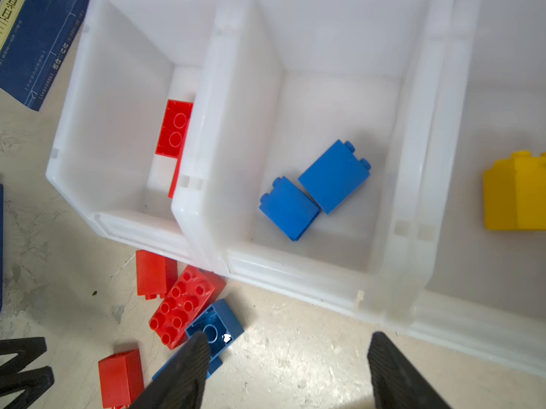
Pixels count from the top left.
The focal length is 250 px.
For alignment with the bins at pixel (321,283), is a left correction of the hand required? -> No.
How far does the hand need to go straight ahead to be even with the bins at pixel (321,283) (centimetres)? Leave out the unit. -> 5.8
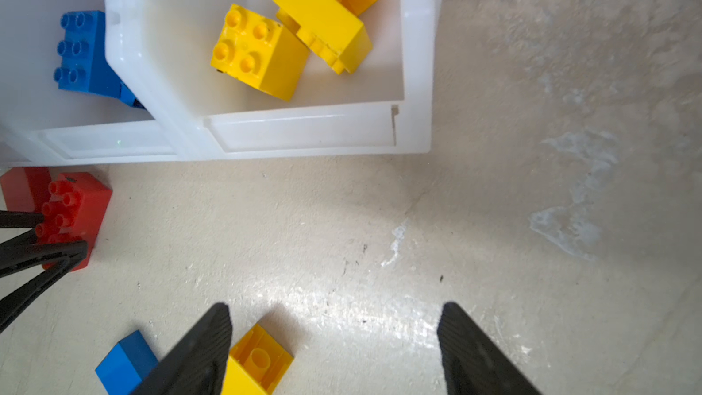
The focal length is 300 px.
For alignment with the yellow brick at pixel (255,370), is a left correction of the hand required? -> Yes.
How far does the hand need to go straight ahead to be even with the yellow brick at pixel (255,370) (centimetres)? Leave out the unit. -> 3.4
